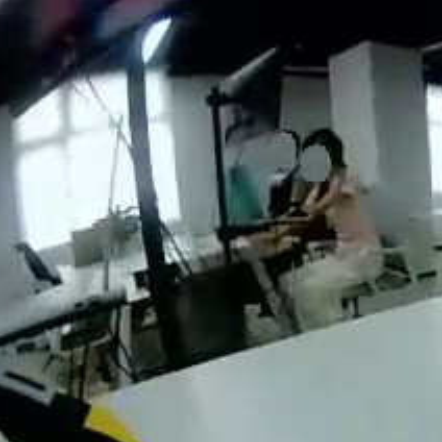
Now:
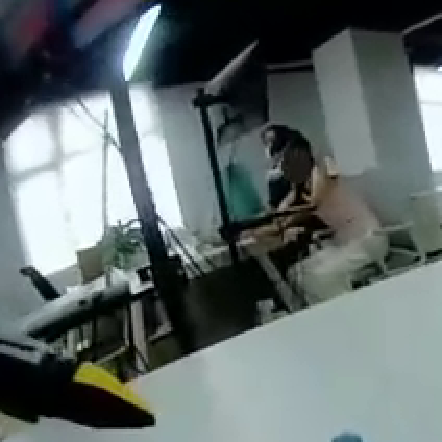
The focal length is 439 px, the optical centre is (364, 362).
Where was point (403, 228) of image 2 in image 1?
[398, 250]
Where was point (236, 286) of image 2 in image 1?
[226, 290]
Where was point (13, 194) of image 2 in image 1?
[17, 164]
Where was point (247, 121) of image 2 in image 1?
[256, 125]
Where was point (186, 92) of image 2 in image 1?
[200, 86]
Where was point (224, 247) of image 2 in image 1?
[218, 246]
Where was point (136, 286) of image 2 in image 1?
[132, 293]
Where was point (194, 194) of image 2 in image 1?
[195, 188]
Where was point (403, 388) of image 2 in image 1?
[387, 441]
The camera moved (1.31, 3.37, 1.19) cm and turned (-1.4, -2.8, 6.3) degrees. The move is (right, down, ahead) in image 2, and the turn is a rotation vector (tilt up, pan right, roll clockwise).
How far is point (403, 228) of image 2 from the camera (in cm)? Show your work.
Same point in image 1: (398, 250)
Lens distortion: too large to triangulate
Depth by eye ≈ 215.6 cm
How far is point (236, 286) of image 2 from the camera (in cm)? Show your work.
Same point in image 1: (226, 290)
Lens distortion: too large to triangulate
Depth by eye ≈ 200.9 cm
